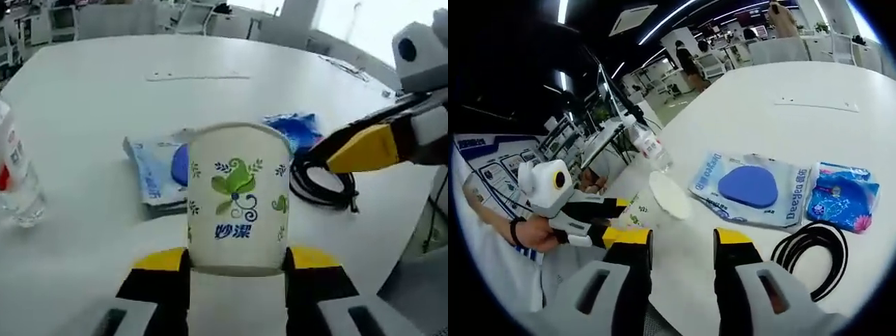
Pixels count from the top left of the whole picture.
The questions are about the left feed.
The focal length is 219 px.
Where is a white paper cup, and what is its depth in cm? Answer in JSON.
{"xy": [238, 196], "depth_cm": 10.1}
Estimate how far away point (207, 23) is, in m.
2.614
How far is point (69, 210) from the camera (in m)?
0.183
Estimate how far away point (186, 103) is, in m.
0.414
